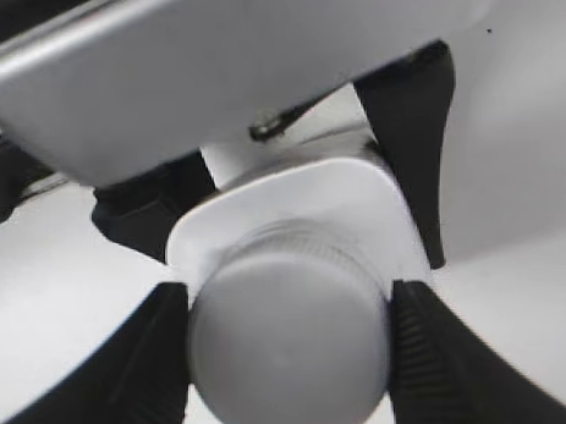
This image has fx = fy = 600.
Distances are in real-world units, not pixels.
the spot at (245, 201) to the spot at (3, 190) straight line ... 7.2 cm.
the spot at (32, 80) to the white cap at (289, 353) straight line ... 5.8 cm.
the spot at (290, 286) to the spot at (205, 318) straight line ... 1.6 cm.
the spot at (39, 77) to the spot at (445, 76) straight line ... 9.9 cm.
